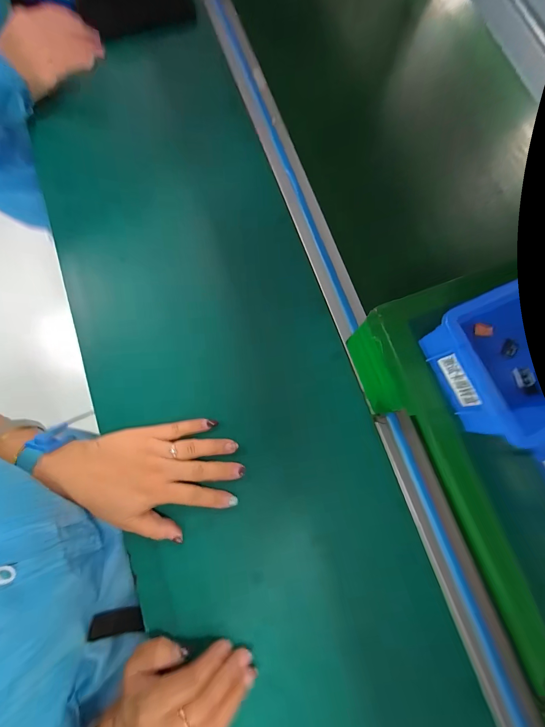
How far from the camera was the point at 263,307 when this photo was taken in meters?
0.828

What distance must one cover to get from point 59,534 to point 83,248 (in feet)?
2.004

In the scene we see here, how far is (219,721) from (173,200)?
2.353 feet

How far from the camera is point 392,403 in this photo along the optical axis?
0.929 ft

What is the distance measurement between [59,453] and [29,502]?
0.071 m

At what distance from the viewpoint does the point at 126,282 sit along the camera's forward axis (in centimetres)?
72.6

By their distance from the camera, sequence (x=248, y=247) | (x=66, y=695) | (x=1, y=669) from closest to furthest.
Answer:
(x=1, y=669), (x=66, y=695), (x=248, y=247)

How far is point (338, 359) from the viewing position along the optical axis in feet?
2.924

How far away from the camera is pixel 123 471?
28.9cm

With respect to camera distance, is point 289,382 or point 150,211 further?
point 289,382

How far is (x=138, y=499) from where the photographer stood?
288mm

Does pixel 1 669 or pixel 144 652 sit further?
pixel 144 652

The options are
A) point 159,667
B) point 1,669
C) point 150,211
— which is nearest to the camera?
point 1,669

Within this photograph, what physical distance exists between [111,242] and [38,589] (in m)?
0.641

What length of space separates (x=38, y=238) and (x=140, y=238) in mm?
1577

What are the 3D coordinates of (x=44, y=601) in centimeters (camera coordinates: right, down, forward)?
(-15.3, 15.9, 19.5)

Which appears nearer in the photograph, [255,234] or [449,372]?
[449,372]

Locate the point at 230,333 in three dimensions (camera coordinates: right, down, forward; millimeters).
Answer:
(-127, -90, 873)

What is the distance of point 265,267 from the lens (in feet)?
2.410

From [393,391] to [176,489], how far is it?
238 millimetres

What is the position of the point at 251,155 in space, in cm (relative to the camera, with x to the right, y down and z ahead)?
(-3.2, -32.5, 45.6)

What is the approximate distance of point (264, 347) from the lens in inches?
35.75

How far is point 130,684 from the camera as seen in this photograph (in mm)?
263
